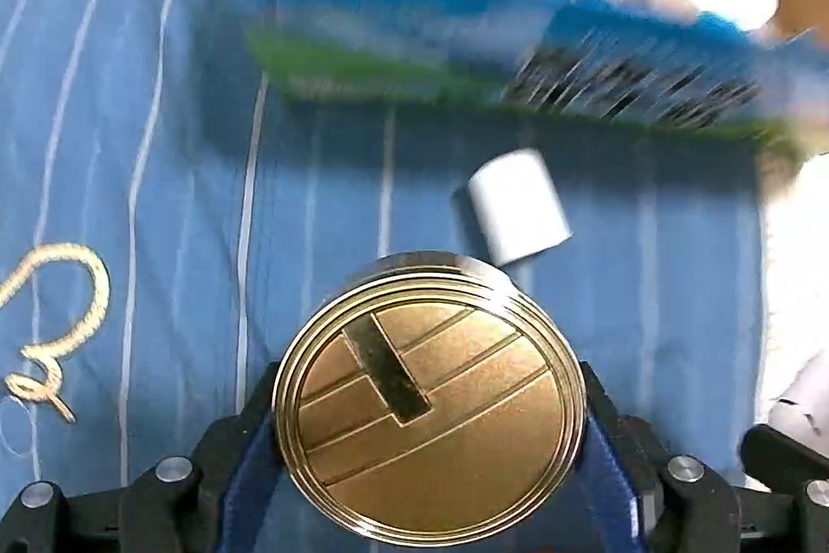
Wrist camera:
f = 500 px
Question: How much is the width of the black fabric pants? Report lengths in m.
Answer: not in this picture

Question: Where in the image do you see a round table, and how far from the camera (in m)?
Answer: not in frame

Question: Point to the round gold tin.
Answer: x=427, y=402

Question: Locate a small white cylinder and estimate the distance from the camera (m).
Answer: x=517, y=207, 0.217m

